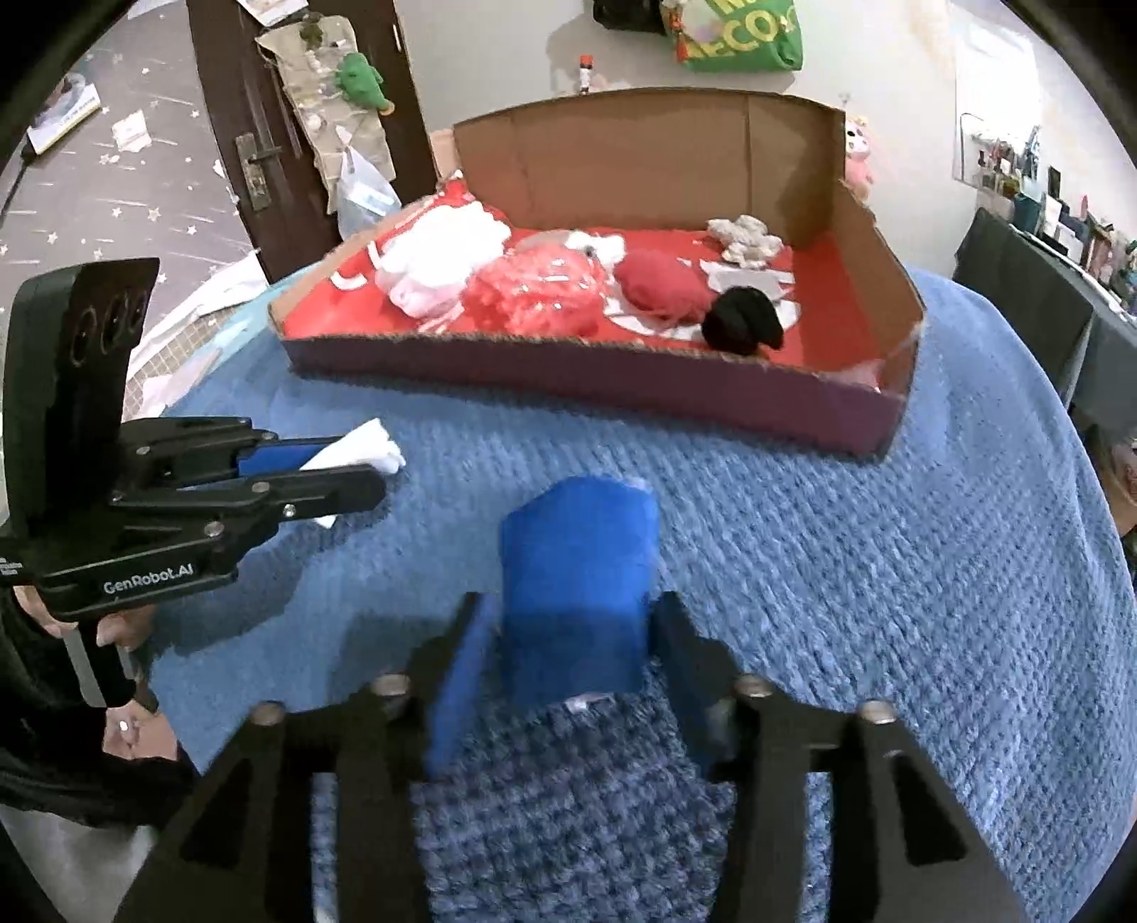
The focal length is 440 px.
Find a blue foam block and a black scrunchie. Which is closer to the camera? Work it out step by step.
Blue foam block: at (578, 549), depth ≈ 12.6 cm
Black scrunchie: at (740, 319), depth ≈ 17.3 cm
Comparison: 12.6 < 17.3
Answer: blue foam block
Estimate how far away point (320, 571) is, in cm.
15.8
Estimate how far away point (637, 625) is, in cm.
11.4
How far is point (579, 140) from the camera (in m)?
0.29
